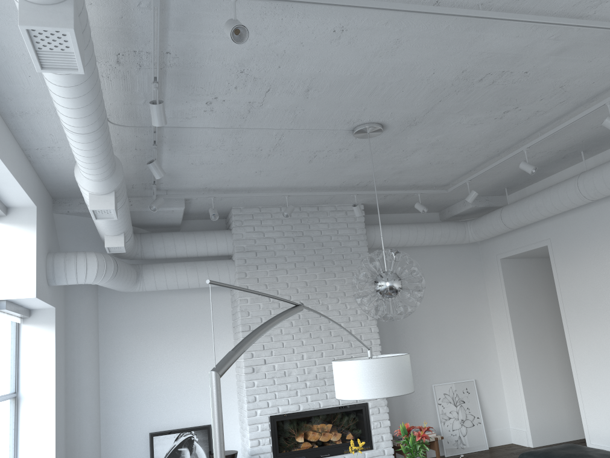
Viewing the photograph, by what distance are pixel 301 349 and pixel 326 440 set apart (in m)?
1.04

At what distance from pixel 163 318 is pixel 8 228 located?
7.63ft

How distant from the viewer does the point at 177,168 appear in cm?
483

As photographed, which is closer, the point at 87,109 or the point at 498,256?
the point at 87,109

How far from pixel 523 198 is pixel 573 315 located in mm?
1441

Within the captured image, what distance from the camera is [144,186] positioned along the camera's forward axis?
522 centimetres

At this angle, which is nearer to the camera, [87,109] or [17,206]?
[87,109]

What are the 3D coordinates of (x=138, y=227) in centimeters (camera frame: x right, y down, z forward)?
(-195, -1, 626)

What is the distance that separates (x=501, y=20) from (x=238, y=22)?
144cm

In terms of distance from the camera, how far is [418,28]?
2.99 m

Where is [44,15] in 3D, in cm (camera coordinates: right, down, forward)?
(-85, -69, 174)

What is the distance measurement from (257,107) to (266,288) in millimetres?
2874

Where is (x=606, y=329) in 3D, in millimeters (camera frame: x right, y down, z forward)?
(3180, 1056, 5642)

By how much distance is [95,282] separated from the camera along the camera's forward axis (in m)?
5.08

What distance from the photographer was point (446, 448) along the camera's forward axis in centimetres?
683

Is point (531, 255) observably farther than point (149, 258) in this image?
Yes

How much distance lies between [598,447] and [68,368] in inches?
227

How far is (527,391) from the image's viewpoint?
6.98 meters

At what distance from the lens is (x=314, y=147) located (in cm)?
464

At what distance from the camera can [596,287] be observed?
5.75m

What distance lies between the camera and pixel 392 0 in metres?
2.71

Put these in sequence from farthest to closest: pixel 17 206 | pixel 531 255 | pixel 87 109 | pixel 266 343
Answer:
1. pixel 531 255
2. pixel 266 343
3. pixel 17 206
4. pixel 87 109

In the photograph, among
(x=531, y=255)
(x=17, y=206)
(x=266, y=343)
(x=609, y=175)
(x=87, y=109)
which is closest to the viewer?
(x=87, y=109)
